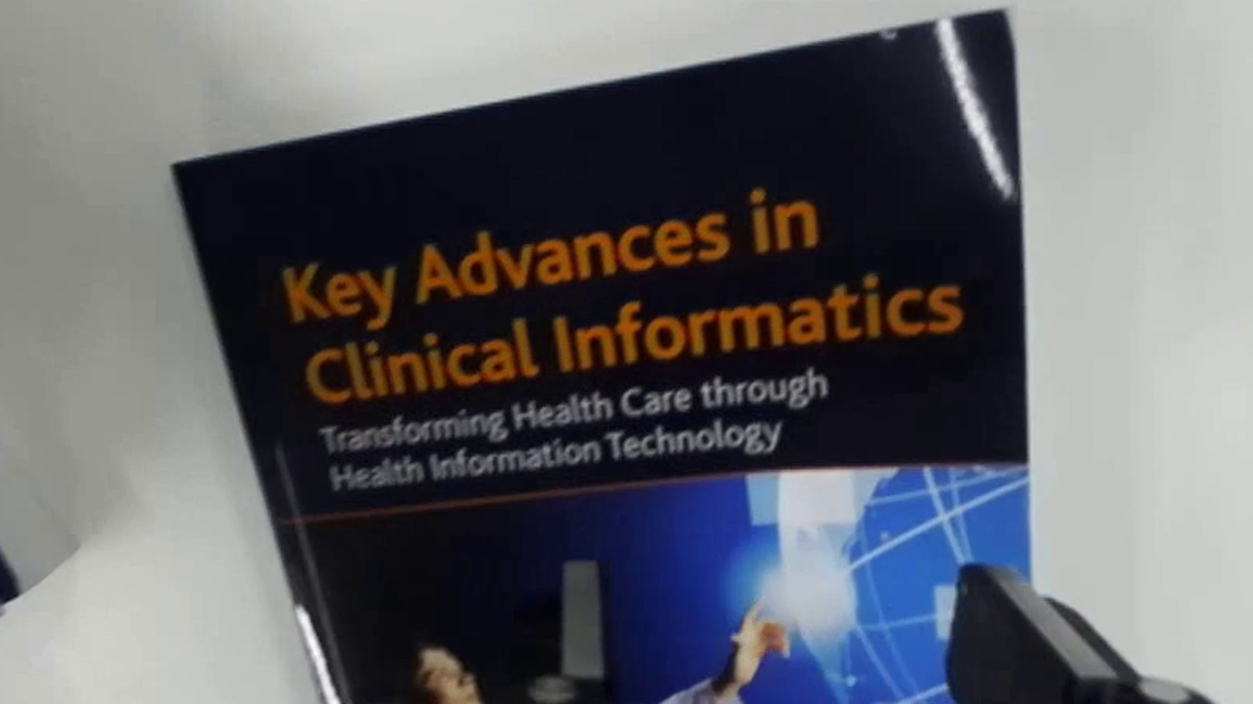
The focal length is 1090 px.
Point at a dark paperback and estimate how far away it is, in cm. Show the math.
Position in the image: (619, 311)
Edges: (288, 572), (1025, 433)
Span in pixels = √((1025 - 288)² + (572 - 433)²) = 750 px
Real span ≈ 15.5 cm
Distance = focal length · real span / span in pixels = 1090 · 15.5 / 750 = 22.5 cm
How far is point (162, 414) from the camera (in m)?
0.242
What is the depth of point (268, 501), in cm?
23.4
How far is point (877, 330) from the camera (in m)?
0.201
